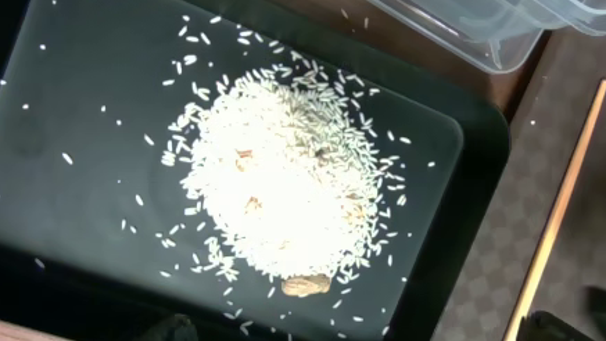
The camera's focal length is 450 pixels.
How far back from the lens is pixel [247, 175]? About 259 mm.
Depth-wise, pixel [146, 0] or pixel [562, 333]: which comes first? Pixel [562, 333].
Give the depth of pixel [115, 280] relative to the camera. About 266 mm.
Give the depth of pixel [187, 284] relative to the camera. About 267 mm.
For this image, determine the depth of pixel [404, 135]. About 264 mm.
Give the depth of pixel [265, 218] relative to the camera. About 262 mm.
